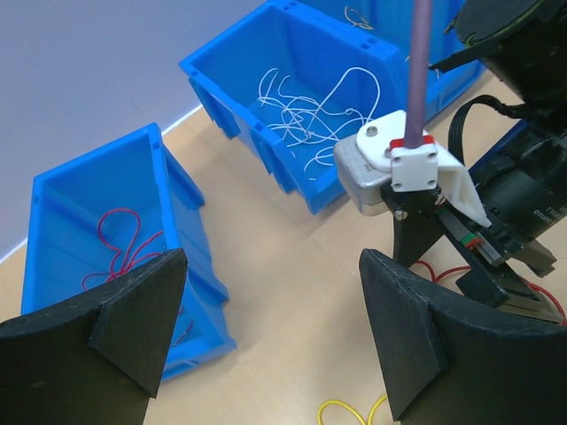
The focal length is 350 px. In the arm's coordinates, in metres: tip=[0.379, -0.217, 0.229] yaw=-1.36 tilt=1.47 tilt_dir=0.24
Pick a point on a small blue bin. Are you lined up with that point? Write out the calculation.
Small blue bin: pixel (133, 173)
Spot straight below the gripper: (337, 355)
Offset right in the picture ≈ -0.209 m
Offset up in the picture ≈ 0.194 m
Picture right, in the arm's axes = (cos(yaw), sin(yaw)) = (cos(-1.36), sin(-1.36)) = (0.209, -0.978)
Picture up, in the arm's axes = (-sin(yaw), cos(yaw)) = (0.978, 0.209)
Move = offset right · picture right + offset up · picture up = -0.209 · (0.209, -0.978) + 0.194 · (0.978, 0.209) = (0.146, 0.245) m
Goal = tip + move = (0.379, -0.217) + (0.146, 0.245) = (0.525, 0.028) m
Distance to move = √(0.146² + 0.245²) = 0.285 m
Lined up (within 0.02 m)? 0.285 ≥ 0.02, so no
